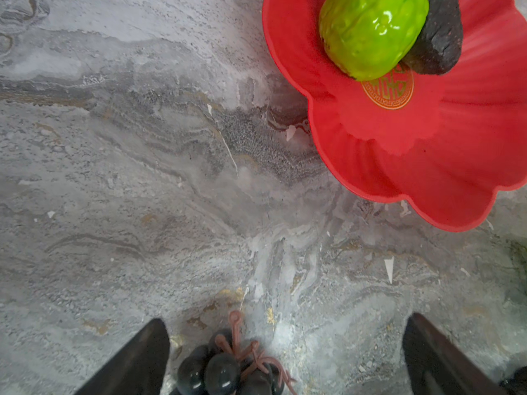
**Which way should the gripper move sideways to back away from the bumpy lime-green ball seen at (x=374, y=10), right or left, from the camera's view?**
left

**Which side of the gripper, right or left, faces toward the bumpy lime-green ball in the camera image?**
right

